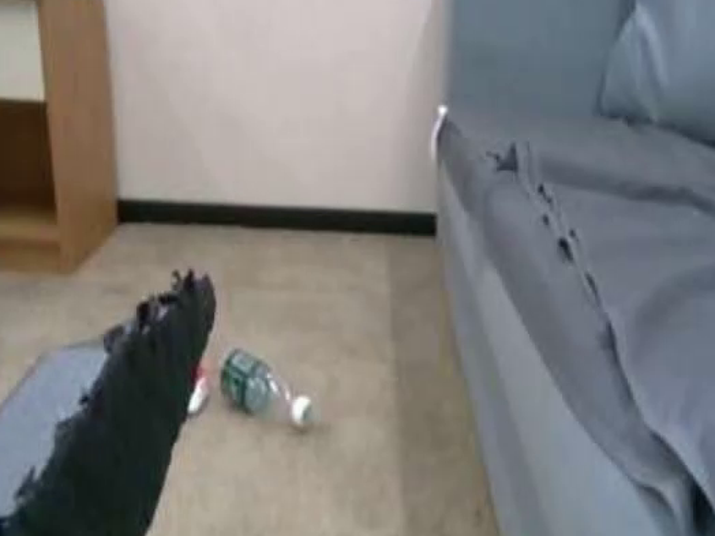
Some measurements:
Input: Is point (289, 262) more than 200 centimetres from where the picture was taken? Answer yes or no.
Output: No.
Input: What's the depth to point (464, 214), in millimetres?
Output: Seen from the camera, point (464, 214) lies at a depth of 996 millimetres.
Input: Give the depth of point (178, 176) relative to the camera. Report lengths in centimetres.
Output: The estimated depth of point (178, 176) from the camera is 178.0 centimetres.
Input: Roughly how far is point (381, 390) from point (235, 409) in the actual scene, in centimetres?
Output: The direct distance between point (381, 390) and point (235, 409) works out to 24.1 centimetres.
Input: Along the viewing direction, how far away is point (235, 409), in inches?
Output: Measured from the camera, point (235, 409) is 41.9 inches away.
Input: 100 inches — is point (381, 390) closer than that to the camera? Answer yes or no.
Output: Yes.
